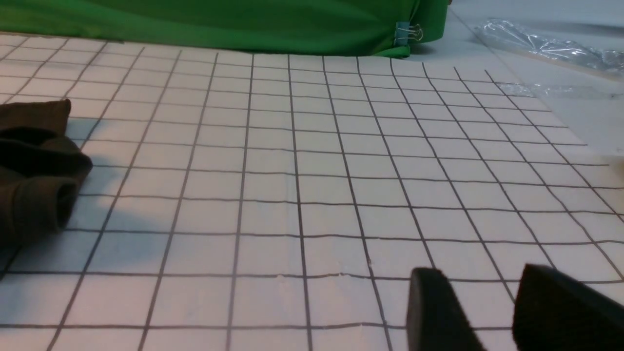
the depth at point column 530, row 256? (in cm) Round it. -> about 34cm
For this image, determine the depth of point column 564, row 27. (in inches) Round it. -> about 33in
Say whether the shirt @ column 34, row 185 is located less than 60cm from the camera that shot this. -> yes
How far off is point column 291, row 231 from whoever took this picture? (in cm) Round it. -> about 34cm
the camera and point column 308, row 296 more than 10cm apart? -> yes
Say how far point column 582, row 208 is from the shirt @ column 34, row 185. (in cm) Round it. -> about 43cm
